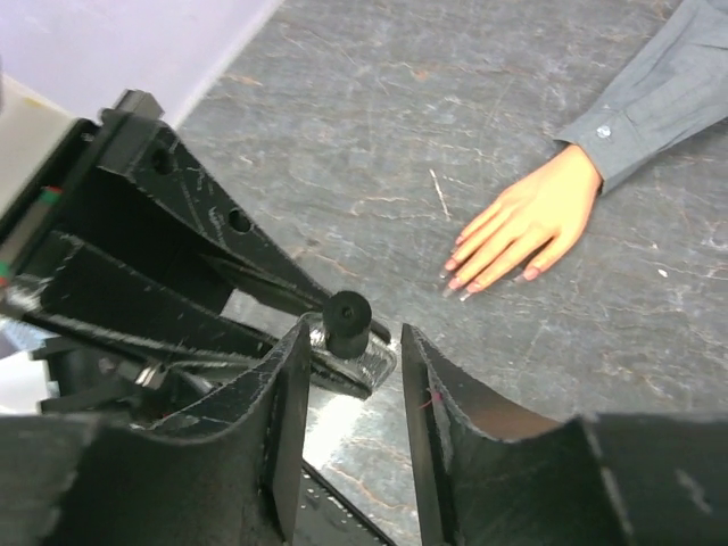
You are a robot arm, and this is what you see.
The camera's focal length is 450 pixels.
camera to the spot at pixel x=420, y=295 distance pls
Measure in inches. roughly 18.4 in
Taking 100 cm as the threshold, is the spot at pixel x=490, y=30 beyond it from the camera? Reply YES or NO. NO
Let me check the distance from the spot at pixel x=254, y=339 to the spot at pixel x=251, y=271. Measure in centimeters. roughly 2.6 cm
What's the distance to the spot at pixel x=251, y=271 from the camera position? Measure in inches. roughly 6.5 in
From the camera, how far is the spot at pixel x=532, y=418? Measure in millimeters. roughly 75 mm
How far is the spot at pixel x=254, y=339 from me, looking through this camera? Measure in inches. roughly 6.2 in
